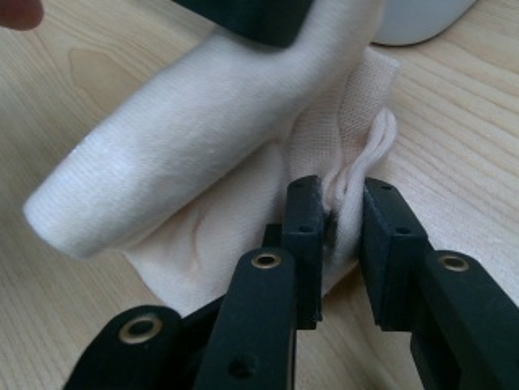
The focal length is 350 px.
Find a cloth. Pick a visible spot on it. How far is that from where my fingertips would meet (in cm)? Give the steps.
Where the fingertips would meet: pixel (338, 215), depth: about 11.2 cm
Cloth: pixel (164, 190), depth: about 6.3 cm
Forward = object depth - fingertip depth = 6.3 - 11.2 = -4.9 cm
Right of the fingertips: about -3.5 cm
Down from the fingertips: about -0.7 cm
Distance = sqrt(forward^2 + right^2 + down^2) = sqrt((-4.9)^2 + (-3.5)^2 + (-0.7)^2) = 6.1 cm
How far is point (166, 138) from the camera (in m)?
0.06
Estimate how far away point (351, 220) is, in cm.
9.1
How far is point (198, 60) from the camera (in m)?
0.07
